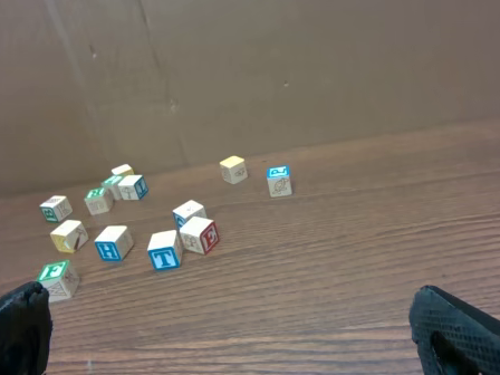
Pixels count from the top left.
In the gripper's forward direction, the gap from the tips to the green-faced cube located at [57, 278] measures 22.9 cm.
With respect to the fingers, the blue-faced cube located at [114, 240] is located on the left.
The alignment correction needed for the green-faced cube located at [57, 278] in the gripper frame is 19.5 cm to the left and 19.1 cm down.
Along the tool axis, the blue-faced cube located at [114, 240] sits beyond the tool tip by 28.3 cm.
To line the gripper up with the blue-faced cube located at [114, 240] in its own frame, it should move 14.9 cm to the left and 17.9 cm down.
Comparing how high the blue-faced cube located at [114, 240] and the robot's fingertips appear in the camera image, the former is higher.
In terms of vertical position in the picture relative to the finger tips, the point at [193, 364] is further down.
